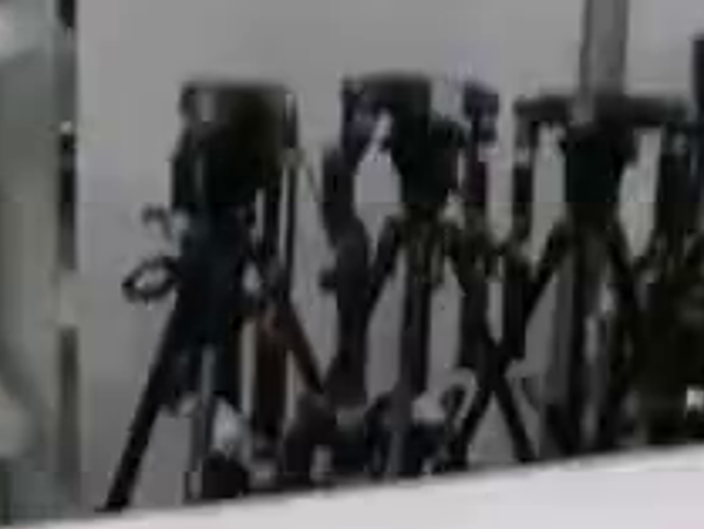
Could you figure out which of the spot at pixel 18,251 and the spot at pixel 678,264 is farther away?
The spot at pixel 678,264
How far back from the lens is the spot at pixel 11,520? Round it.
5 feet
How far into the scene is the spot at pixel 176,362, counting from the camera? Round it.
4 feet
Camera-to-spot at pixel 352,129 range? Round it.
4 feet
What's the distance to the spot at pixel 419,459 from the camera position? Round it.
5 feet
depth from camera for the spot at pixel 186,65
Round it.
5 feet
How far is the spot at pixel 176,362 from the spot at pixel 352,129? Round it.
1 foot
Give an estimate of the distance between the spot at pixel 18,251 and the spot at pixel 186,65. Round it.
2 feet
